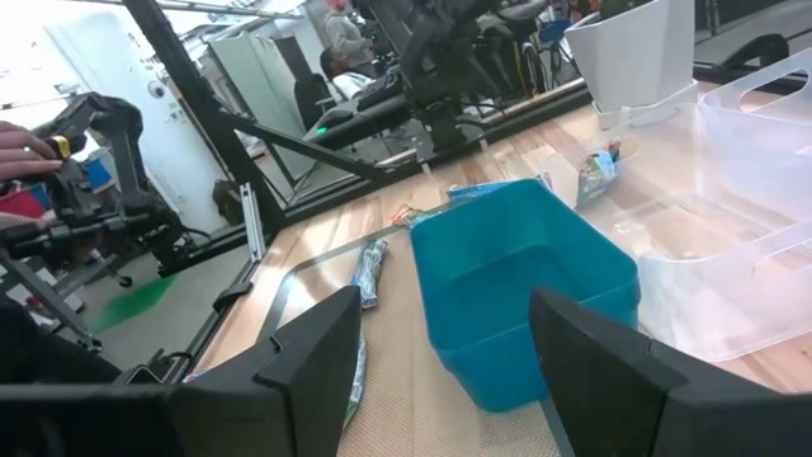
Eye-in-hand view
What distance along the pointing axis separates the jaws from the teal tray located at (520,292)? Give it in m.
0.22 m
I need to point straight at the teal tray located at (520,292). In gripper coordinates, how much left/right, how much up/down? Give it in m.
0.09 m to the right and 0.12 m down
